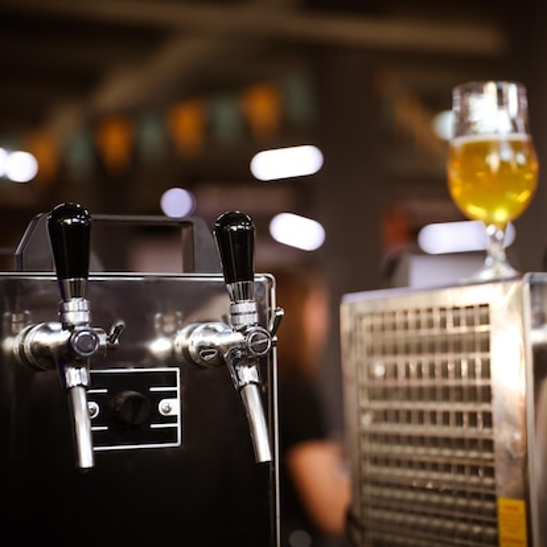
Pick the nearer of the black control knob at x=70, y=241 and the surface at x=482, y=127.
The black control knob at x=70, y=241.
Pick the nearer of the beer glass stem at x=497, y=254 and the surface at x=111, y=371.
The surface at x=111, y=371.
Pick the nearer of the surface at x=147, y=473 and the glass of beer at x=490, y=163.
The surface at x=147, y=473.
The surface at x=481, y=290 — depth?
1.50 meters.
